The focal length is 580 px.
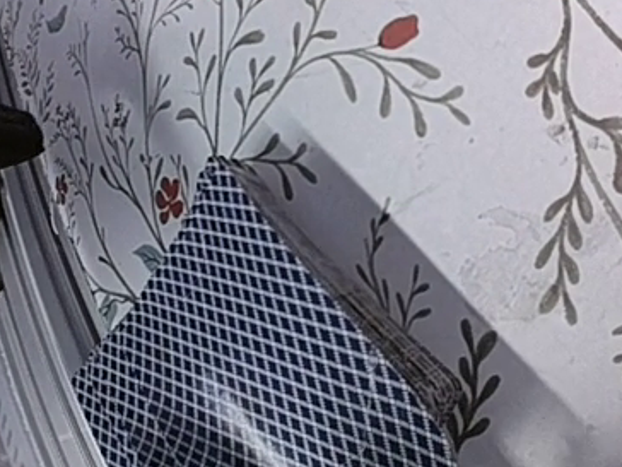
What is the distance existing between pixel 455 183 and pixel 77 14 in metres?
0.21

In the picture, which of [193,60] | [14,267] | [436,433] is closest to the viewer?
[436,433]

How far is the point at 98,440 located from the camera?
5.92 inches

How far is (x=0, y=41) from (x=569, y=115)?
0.36 metres

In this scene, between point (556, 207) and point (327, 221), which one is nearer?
point (556, 207)

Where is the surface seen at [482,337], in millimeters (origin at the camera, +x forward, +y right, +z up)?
(111, 34, -21)

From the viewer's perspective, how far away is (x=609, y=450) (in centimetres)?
9.3

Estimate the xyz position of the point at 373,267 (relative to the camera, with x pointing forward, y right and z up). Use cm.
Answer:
(13.0, 1.4, -0.8)

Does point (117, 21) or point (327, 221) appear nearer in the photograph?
point (327, 221)

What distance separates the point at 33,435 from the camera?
0.28 meters

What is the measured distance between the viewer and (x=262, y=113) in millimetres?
156

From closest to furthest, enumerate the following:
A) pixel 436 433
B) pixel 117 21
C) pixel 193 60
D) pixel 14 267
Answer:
pixel 436 433, pixel 193 60, pixel 117 21, pixel 14 267

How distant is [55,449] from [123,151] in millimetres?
158

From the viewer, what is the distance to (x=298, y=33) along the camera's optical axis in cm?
14.8

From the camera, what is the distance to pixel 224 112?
168 mm

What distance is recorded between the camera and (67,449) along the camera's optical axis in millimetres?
250

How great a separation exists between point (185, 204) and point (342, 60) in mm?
72

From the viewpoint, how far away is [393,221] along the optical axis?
0.13m

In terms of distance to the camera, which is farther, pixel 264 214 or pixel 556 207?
pixel 264 214

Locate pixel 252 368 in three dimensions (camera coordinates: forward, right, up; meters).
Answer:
(0.126, -0.013, -0.030)

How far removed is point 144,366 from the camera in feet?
0.48

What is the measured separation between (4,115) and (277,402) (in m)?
0.12

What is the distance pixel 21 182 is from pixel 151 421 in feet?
0.67
